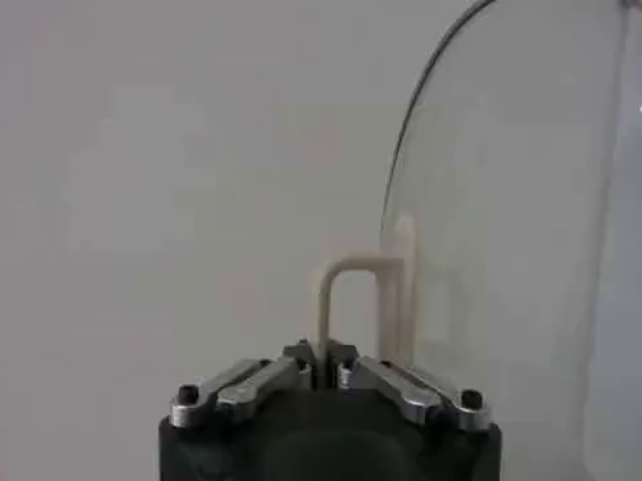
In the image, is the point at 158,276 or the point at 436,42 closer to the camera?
the point at 436,42

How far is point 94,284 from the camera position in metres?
0.568

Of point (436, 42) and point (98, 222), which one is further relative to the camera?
point (98, 222)

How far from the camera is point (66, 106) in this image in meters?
0.531

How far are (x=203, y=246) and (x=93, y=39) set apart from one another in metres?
0.290

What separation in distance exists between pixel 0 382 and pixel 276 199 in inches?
19.06

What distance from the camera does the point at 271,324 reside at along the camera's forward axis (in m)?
0.572

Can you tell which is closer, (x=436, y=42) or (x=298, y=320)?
(x=436, y=42)

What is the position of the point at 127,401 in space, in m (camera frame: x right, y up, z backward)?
(-0.275, -0.230, -0.595)

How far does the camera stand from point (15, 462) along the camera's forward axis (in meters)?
0.613

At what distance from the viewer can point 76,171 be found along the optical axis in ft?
1.787

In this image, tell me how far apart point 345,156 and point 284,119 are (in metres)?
0.088

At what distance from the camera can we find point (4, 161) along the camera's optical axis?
0.544 metres

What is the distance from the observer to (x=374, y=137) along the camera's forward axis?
1.738 ft

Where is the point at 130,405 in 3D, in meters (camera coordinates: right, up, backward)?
(-0.272, -0.236, -0.596)

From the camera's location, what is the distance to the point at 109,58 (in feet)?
1.708

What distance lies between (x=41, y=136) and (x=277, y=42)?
329 mm

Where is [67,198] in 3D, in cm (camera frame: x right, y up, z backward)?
(-33.7, 5.6, -55.1)

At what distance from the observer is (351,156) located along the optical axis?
53.3 cm

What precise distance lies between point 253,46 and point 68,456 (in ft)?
2.071

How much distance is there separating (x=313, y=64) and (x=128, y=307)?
1.305 ft
